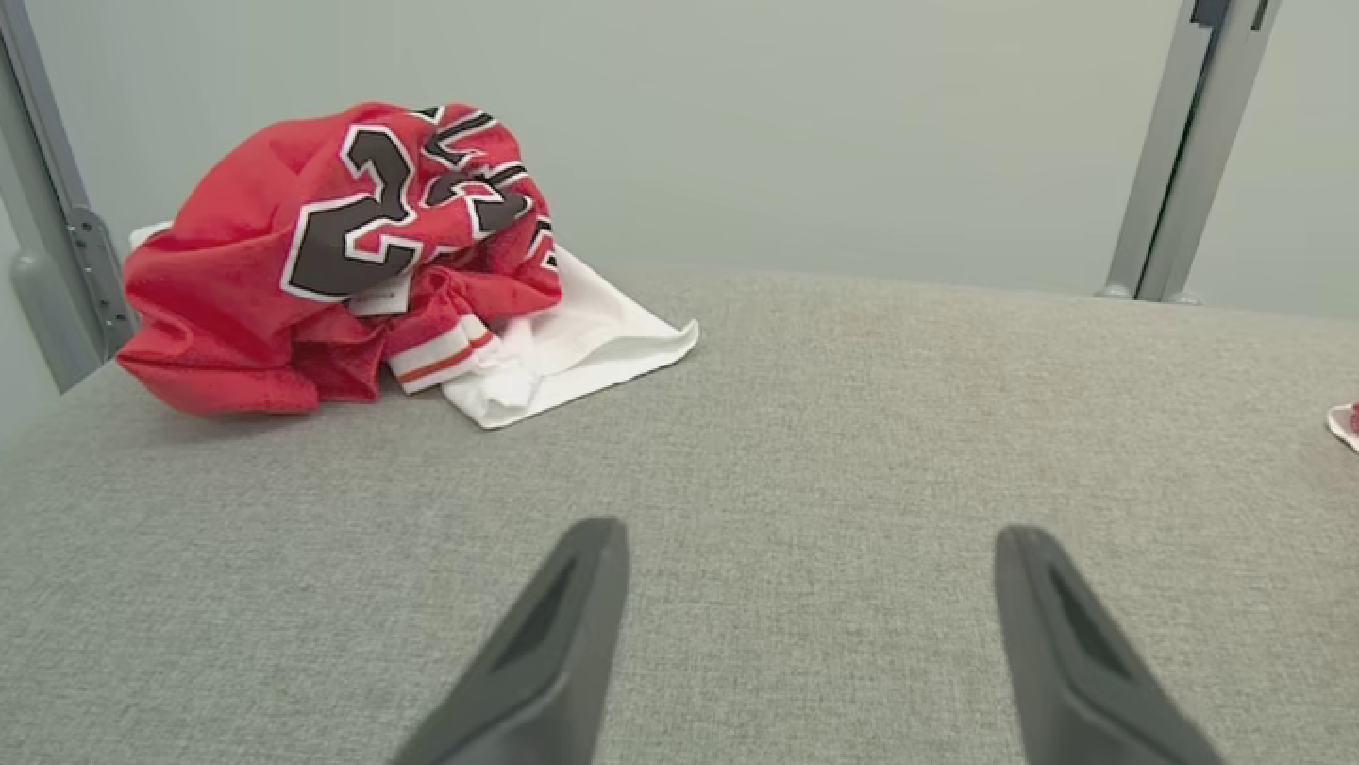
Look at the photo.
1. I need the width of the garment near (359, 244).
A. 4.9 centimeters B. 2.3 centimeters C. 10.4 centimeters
C
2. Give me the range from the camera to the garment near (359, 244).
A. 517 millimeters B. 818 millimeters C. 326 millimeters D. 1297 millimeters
C
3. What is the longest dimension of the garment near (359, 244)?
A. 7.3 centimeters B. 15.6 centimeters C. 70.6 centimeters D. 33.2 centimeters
B
